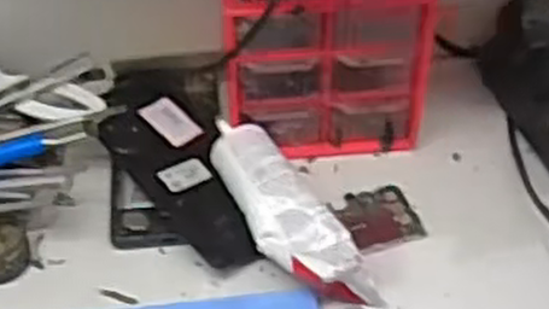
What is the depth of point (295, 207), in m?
0.542
